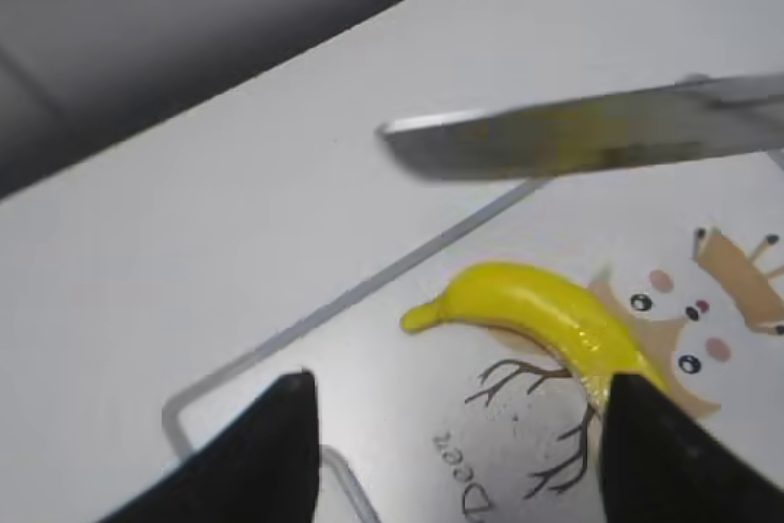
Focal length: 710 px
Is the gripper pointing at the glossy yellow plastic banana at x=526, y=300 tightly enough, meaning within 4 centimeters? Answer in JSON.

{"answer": false}

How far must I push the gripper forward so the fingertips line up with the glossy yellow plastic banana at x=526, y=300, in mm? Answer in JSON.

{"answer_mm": 218}

